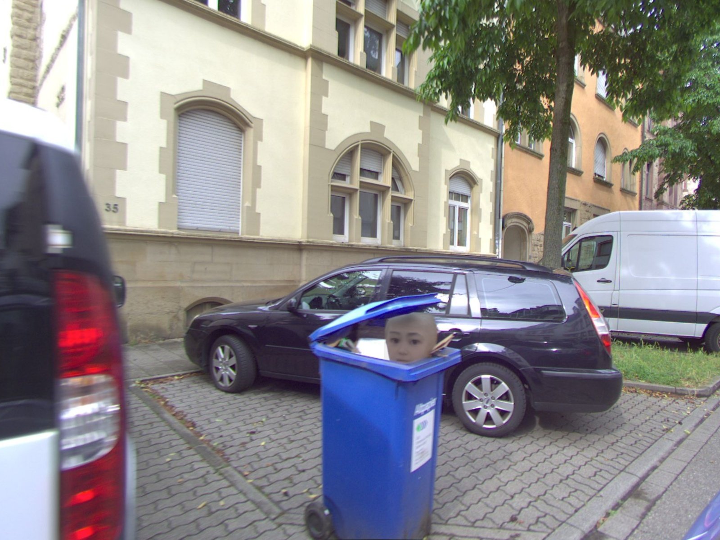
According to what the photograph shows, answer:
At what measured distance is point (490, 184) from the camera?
1341cm

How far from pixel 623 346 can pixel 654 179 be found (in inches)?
856

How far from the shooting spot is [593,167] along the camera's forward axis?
18.6 m

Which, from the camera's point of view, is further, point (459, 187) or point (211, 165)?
point (459, 187)

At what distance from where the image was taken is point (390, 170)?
10.4 metres

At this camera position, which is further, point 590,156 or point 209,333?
point 590,156

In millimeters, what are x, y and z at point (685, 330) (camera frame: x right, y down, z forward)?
(5932, 1062, 7913)

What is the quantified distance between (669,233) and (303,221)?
6.97 meters

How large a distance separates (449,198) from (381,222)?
2993 millimetres

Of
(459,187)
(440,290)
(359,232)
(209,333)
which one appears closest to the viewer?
(440,290)

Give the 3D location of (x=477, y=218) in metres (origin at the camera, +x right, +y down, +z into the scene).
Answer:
(3.47, -1.48, 13.04)

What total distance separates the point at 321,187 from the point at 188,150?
256 centimetres

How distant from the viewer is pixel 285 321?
4.54 m

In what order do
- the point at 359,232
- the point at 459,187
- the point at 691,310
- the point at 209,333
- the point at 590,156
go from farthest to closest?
the point at 590,156, the point at 459,187, the point at 359,232, the point at 691,310, the point at 209,333

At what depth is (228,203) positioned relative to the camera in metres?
8.25

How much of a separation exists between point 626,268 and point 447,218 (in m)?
5.70

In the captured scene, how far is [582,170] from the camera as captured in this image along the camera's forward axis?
58.0ft

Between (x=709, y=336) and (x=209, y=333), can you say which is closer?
(x=209, y=333)

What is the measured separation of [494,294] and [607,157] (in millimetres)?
18727

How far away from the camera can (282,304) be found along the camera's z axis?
466 centimetres

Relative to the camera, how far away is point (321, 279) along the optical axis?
4.68 meters

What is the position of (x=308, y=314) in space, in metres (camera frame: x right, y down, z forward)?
(-0.52, 0.43, 4.50)

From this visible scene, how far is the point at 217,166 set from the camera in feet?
26.6
